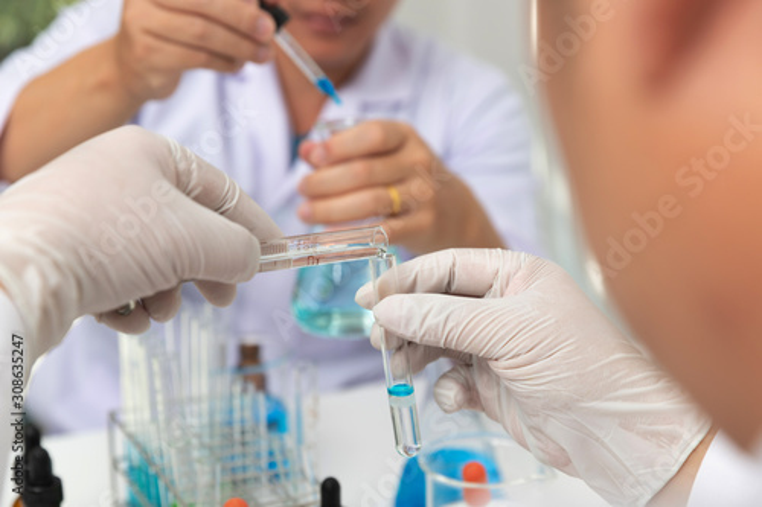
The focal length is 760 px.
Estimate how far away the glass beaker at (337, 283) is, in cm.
105.6
